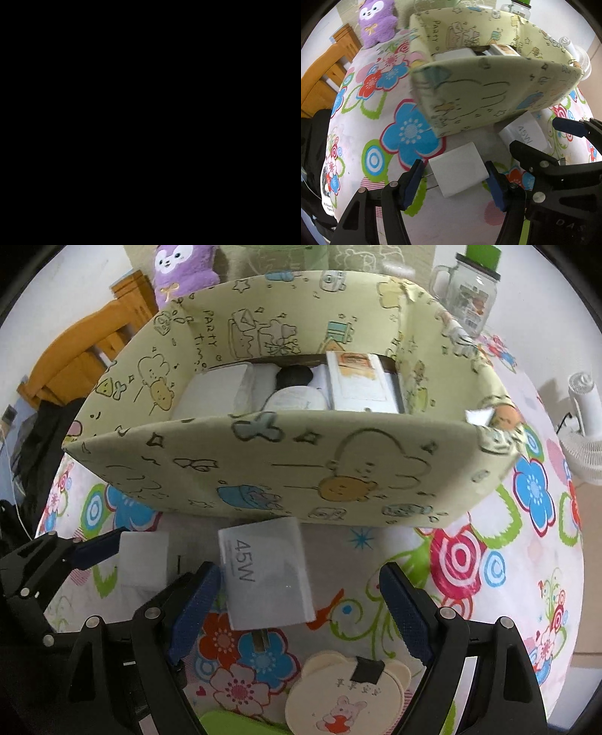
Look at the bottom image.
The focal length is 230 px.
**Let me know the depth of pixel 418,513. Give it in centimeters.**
Approximately 9.7 centimeters

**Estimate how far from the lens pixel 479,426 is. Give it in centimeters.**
Approximately 4.6 centimeters

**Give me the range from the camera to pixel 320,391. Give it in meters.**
Approximately 0.170 meters

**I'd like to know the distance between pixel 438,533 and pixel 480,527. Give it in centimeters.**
Approximately 4.0 centimeters

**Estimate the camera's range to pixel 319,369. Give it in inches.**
Approximately 7.0 inches

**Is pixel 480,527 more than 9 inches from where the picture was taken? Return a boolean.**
False

